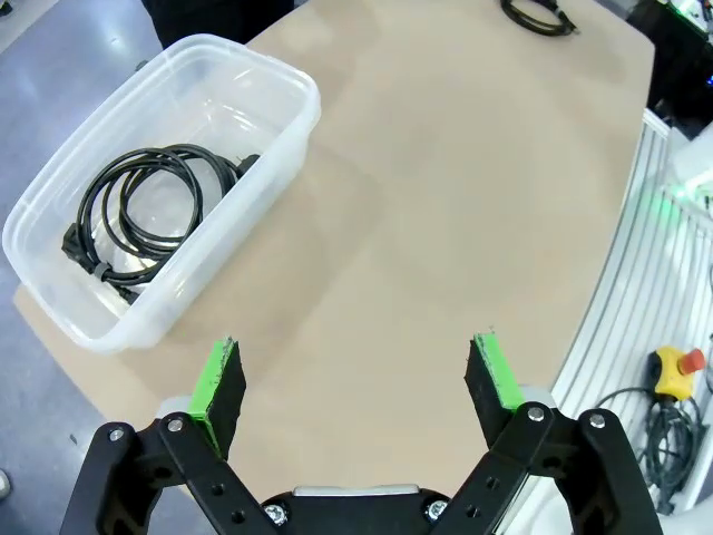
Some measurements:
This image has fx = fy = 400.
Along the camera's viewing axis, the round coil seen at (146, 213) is 43 cm out.
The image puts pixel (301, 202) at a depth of 45 cm.
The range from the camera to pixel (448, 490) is 36 cm.
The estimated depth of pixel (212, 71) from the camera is 43 cm.
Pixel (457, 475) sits 37 cm from the camera.
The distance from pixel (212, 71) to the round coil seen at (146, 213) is 19 cm.
